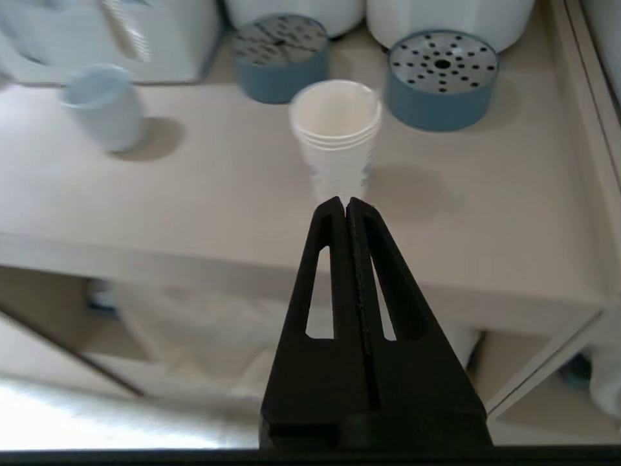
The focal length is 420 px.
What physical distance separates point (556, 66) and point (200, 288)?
0.495m

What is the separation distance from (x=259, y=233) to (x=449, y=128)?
0.238 meters

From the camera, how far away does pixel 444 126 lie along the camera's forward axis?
1.505 feet

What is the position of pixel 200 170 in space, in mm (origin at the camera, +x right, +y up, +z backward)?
(-123, 70, -468)

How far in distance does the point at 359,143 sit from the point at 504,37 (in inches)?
11.63

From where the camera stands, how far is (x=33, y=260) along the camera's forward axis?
0.501 m

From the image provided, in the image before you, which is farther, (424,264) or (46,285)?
(46,285)

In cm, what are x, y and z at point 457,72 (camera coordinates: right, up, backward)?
(15.8, 17.3, -44.9)

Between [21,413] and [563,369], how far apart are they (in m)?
1.446

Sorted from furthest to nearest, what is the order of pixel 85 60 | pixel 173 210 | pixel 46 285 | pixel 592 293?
pixel 46 285 > pixel 85 60 > pixel 173 210 > pixel 592 293

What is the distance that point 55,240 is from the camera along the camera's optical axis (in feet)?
1.419

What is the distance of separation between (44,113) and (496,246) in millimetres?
583

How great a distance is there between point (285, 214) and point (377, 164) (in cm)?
11.4

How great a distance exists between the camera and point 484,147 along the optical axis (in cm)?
44.6

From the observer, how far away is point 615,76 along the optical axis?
0.445 m

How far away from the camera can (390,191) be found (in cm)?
42.4

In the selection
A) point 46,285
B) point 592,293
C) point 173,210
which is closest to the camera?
point 592,293

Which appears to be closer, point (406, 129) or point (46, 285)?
point (406, 129)

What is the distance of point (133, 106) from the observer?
1.521 ft

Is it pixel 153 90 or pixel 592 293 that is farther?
pixel 153 90

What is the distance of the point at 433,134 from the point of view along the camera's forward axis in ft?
1.525

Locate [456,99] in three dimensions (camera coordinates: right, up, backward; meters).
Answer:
(0.151, 0.138, -0.433)

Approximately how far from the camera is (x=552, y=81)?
0.491 metres
